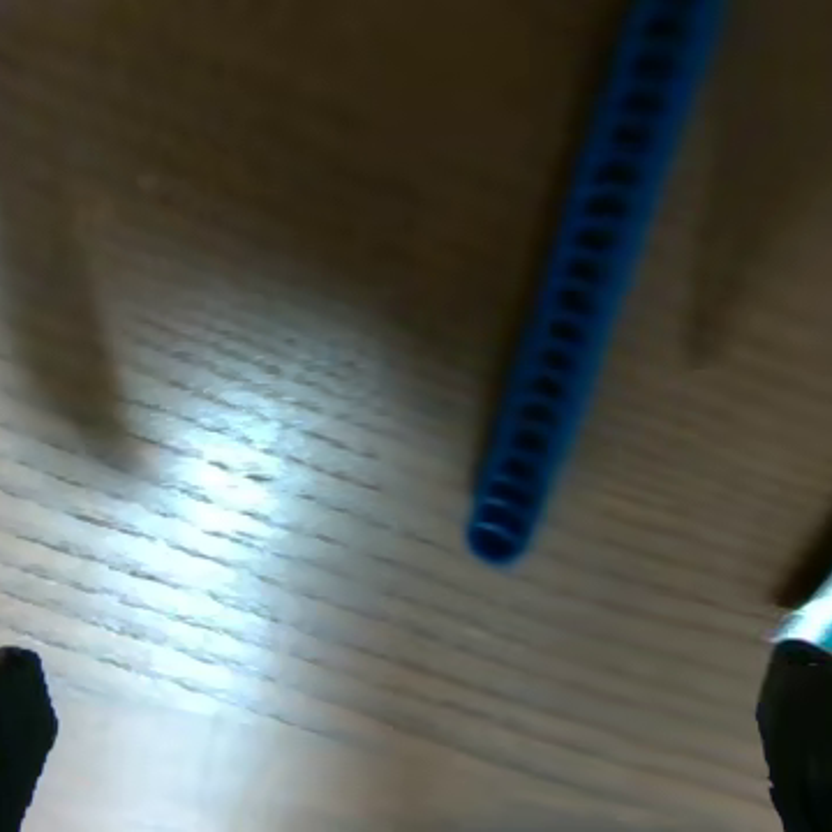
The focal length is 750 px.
the ridged blue plastic stick near (578, 278) alignment move from the gripper axis = 29 mm to the right / 42 mm up.
the ridged blue plastic stick near (578, 278) forward offset from the gripper tips along the approach axis = 37 mm.
